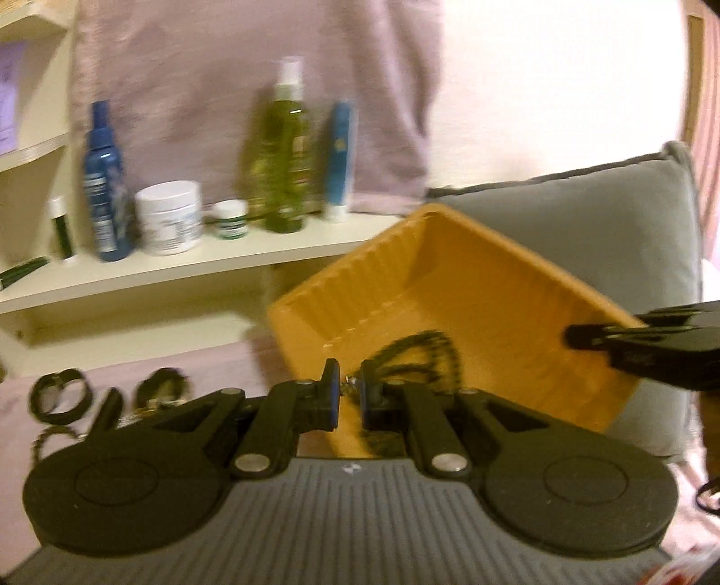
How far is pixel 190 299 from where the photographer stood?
38.6cm

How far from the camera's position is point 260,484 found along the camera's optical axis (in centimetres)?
5.3

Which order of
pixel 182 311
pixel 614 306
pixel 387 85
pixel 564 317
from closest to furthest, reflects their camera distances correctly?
pixel 614 306
pixel 564 317
pixel 387 85
pixel 182 311

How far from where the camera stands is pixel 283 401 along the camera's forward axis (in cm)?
8.7

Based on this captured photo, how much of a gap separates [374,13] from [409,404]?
0.387 m

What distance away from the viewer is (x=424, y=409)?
0.084 metres

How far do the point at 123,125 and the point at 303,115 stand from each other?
7.18 inches

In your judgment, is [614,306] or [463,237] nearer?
[614,306]

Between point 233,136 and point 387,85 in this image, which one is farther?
point 387,85

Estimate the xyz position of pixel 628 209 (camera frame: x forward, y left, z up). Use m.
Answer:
(0.262, -0.298, 0.084)

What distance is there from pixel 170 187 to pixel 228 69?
13.0cm

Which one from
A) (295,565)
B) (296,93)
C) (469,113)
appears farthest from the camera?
(469,113)

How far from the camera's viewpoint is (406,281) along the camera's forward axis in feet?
1.178

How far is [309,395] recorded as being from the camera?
100 mm

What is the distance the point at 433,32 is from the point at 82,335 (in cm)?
56.7

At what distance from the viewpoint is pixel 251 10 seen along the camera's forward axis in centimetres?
23.5

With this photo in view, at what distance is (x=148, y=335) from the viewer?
1.084ft

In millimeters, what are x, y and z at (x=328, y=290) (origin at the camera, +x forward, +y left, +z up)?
(328, 22, -3)

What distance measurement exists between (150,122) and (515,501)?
1.194ft

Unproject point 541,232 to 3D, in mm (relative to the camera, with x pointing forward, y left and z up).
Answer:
(325, -209, 60)

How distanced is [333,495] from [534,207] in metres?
0.376

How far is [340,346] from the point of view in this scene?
0.339 metres

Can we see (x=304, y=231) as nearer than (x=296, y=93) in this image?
No
